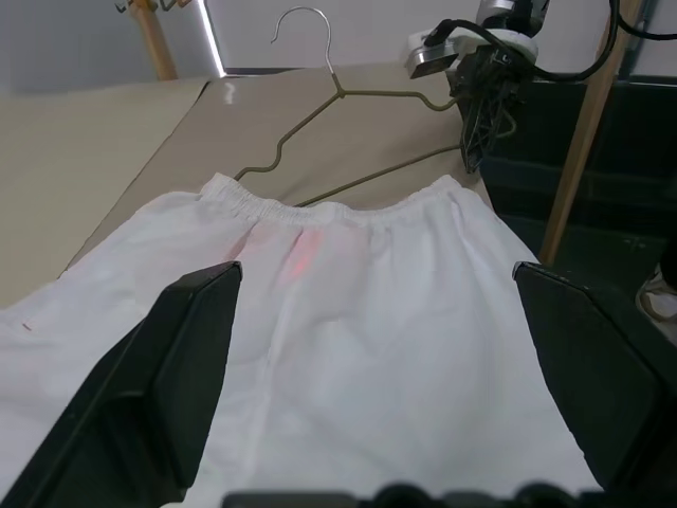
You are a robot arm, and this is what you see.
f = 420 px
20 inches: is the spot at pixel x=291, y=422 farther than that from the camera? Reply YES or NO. NO
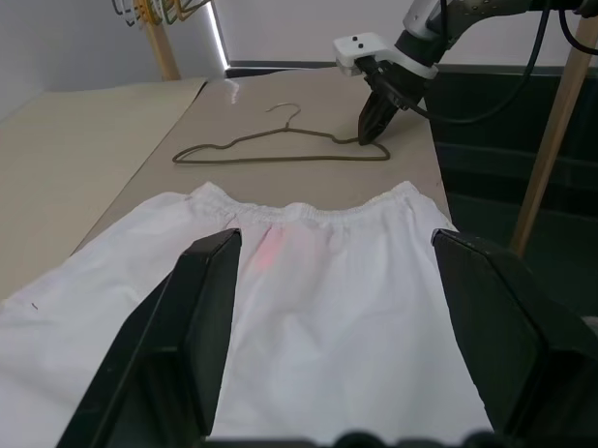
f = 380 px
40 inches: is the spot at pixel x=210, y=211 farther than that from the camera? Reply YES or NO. NO
